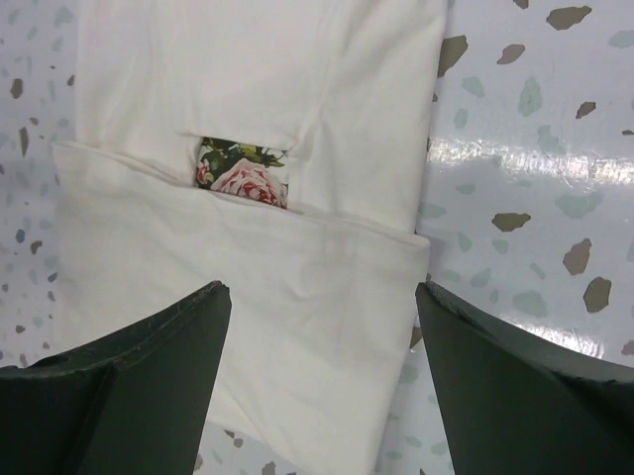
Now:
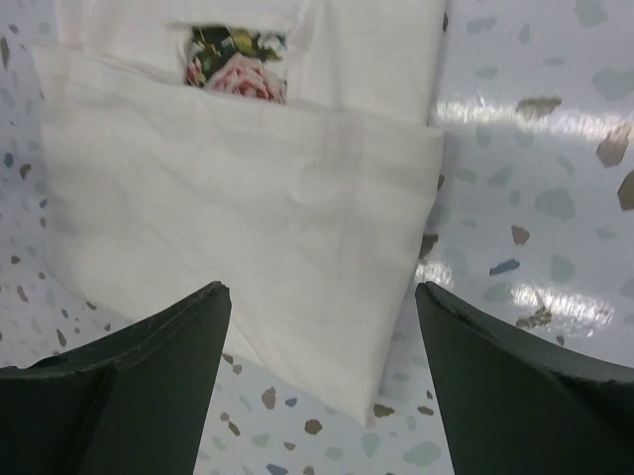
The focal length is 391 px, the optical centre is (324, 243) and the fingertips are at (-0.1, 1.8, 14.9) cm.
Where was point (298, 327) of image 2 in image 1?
[297, 407]
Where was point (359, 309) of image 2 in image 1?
[355, 394]
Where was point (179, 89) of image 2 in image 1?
[189, 191]
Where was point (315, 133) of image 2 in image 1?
[314, 236]
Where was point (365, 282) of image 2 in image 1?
[360, 369]
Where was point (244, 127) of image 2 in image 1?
[248, 226]
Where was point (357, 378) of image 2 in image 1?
[353, 456]
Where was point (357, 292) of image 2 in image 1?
[352, 378]
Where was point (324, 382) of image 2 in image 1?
[321, 459]
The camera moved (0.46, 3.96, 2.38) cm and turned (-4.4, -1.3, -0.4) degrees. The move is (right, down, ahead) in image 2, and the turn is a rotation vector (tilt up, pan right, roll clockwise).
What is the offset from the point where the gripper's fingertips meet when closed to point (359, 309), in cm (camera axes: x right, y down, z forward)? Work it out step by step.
Match in image 1: (355, 394)
Lens distortion: small
With the camera's turn undone = (355, 394) rotated by (4.4, 1.3, 0.4) degrees = (362, 361)
Parallax in y = 361 - 309 = 52 px
Pixels from centre = 361 - 243 = 118 px
Depth = (focal length * move down - pixels from centre * move ahead) / parallax = (391 * 3.96 - 118 * 2.38) / 52 = (1548.36 - 280.84) / 52 = 1267.52 / 52 = 24.4 cm
Right of the camera = (x - centre x) * depth / focal length = (359 - 324) * 24.4 / 391 = 2.2 cm
Down from the camera = (y - centre y) * depth / focal length = (309 - 243) * 24.4 / 391 = 4.1 cm
Offset = (right, down, depth) - fingertips = (2.2, 4.1, 24.4) - (-0.1, 1.8, 14.9) = (2.3, 2.3, 9.5) cm
Between the fingers? no
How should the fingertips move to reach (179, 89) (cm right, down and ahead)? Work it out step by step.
Match in image 1: (189, 191)
Lens distortion: small
With the camera's turn undone = (189, 191) rotated by (4.4, 1.3, 0.4) degrees = (198, 160)
Parallax in y = 160 - 89 = 71 px
Pixels from centre = 160 - 243 = -83 px
Depth = (focal length * move down - pixels from centre * move ahead) / parallax = (391 * 3.96 - (-83) * 2.38) / 71 = (1548.36 - (-197.54)) / 71 = 1745.9 / 71 = 24.6 cm
Right of the camera = (x - centre x) * depth / focal length = (179 - 324) * 24.6 / 391 = -9.1 cm
Down from the camera = (y - centre y) * depth / focal length = (89 - 243) * 24.6 / 391 = -9.7 cm
Offset = (right, down, depth) - fingertips = (-9.1, -9.7, 24.6) - (-0.1, 1.8, 14.9) = (-9.0, -11.5, 9.7) cm
Between the fingers? no
